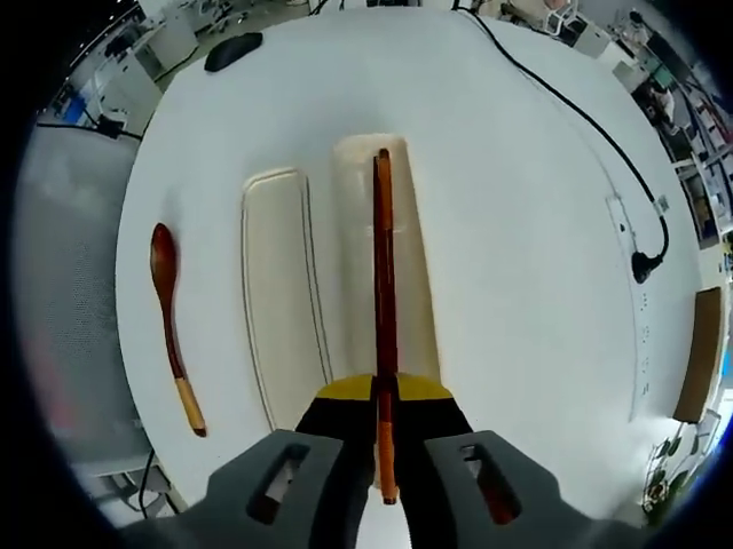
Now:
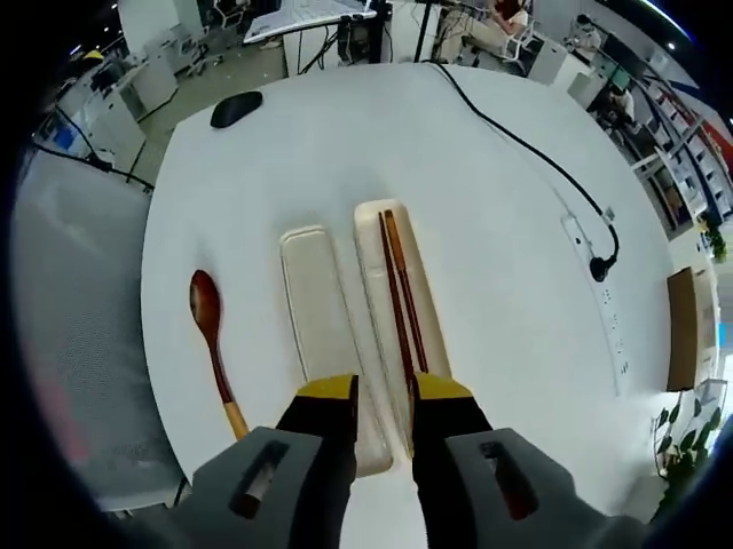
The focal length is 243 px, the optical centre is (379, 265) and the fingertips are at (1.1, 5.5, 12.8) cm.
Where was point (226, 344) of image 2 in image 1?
[180, 310]
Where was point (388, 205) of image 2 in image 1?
[385, 142]
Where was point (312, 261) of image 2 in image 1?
[277, 210]
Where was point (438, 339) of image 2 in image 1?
[428, 321]
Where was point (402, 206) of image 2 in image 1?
[403, 144]
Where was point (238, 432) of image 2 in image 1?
[191, 413]
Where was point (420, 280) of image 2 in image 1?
[414, 247]
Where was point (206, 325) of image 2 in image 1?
[162, 288]
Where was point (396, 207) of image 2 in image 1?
[395, 145]
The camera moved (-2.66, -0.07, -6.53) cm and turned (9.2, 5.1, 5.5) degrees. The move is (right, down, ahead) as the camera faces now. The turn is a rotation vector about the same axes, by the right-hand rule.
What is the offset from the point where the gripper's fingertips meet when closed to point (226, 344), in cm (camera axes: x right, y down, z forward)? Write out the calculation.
Same point in image 1: (180, 310)
Lens distortion: too large to triangulate
Estimated depth ≈ 18.9 cm
Right of the camera ≈ -14.5 cm
Down from the camera ≈ 7.5 cm
Offset = (right, down, depth) - fingertips = (-14.5, 7.5, 18.9) - (1.1, 5.5, 12.8) = (-15.6, 2.0, 6.1) cm
Would closing now pinch that exact spot? no
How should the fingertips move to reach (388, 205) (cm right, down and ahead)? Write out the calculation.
Same point in image 1: (385, 142)
Lens distortion: small
Corrected for the turn = (385, 142) rotated by (-9.2, -5.1, -5.5) degrees = (354, 188)
Shift in x = 354 - 388 = -34 px
Pixels from centre = 354 - 379 = -25 px
Depth = (focal length · move right - pixels from centre · move ahead) / shift = (243 · (-2.66) - (-25) · (-6.53)) / (-34) = (-646.38 - 163.25) / (-34) = -809.63 / (-34) = 23.8 cm
Right of the camera ≈ 0.9 cm
Down from the camera ≈ -6.1 cm
Offset = (right, down, depth) - fingertips = (0.9, -6.1, 23.8) - (1.1, 5.5, 12.8) = (-0.2, -11.6, 11.0) cm
Would closing now pinch that exact spot? no
